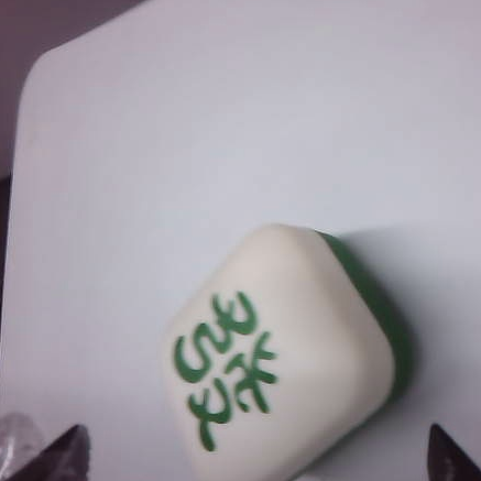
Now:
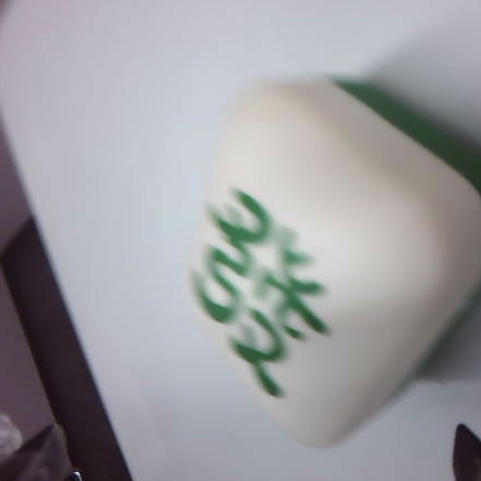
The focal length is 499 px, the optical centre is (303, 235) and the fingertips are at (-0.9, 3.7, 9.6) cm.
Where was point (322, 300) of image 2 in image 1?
[272, 388]
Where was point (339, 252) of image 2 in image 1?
[295, 359]
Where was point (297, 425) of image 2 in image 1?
[214, 480]
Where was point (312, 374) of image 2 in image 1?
[243, 441]
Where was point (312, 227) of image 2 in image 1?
[284, 336]
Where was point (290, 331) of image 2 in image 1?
[240, 404]
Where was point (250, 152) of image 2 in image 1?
[258, 270]
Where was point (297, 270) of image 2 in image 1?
[261, 360]
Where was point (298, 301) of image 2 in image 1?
[255, 383]
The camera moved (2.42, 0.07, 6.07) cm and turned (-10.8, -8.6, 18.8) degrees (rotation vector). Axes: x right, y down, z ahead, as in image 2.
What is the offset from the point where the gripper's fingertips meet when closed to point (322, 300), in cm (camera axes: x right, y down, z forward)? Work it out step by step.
In image 1: (272, 388)
Lens distortion: small
Corrected for the turn = (272, 388) rotated by (10.8, 8.6, -18.8) degrees = (380, 282)
Shift in x = 380 - 322 = 58 px
Pixels from centre = 380 - 303 = 77 px
Depth = (focal length * move right - pixels from centre * move ahead) / shift = (499 * 2.42 - 77 * 6.07) / 58 = (1207.58 - 467.39) / 58 = 740.19 / 58 = 12.8 cm
Right of the camera = (x - centre x) * depth / focal length = (322 - 303) * 12.8 / 499 = 0.5 cm
Down from the camera = (y - centre y) * depth / focal length = (300 - 235) * 12.8 / 499 = 1.7 cm
Offset = (right, down, depth) - fingertips = (0.5, 1.7, 12.8) - (-0.9, 3.7, 9.6) = (1.4, -2.0, 3.2) cm
Between the fingers? no
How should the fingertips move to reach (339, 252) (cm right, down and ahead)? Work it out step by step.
In image 1: (295, 359)
Lens distortion: small
Corrected for the turn = (295, 359) rotated by (10.8, 8.6, -18.8) degrees = (393, 249)
Shift in x = 393 - 339 = 54 px
Pixels from centre = 393 - 303 = 90 px
Depth = (focal length * move right - pixels from centre * move ahead) / shift = (499 * 2.42 - 90 * 6.07) / 54 = (1207.58 - 546.3) / 54 = 661.28 / 54 = 12.2 cm
Right of the camera = (x - centre x) * depth / focal length = (339 - 303) * 12.2 / 499 = 0.9 cm
Down from the camera = (y - centre y) * depth / focal length = (252 - 235) * 12.2 / 499 = 0.4 cm
Offset = (right, down, depth) - fingertips = (0.9, 0.4, 12.2) - (-0.9, 3.7, 9.6) = (1.8, -3.3, 2.6) cm
Between the fingers? no
